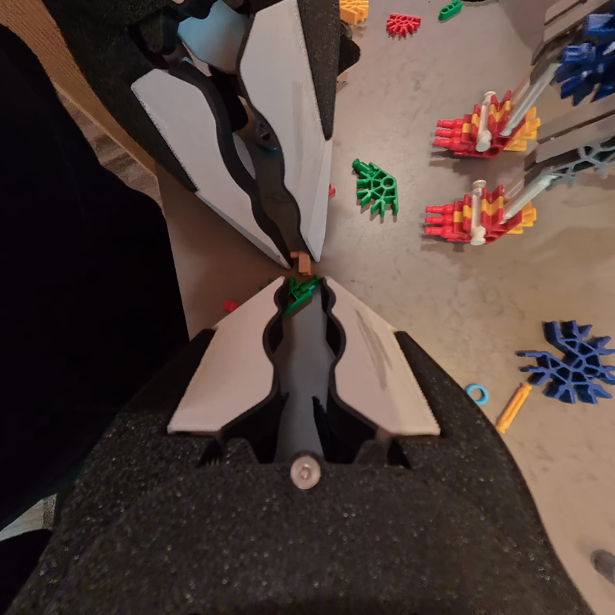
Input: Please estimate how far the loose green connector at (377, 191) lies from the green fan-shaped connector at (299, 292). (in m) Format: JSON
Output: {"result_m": 0.079}
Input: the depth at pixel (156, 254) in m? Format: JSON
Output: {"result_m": 0.222}
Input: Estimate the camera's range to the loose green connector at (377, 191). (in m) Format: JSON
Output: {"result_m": 0.158}
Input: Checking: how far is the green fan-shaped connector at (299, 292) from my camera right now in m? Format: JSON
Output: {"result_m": 0.156}
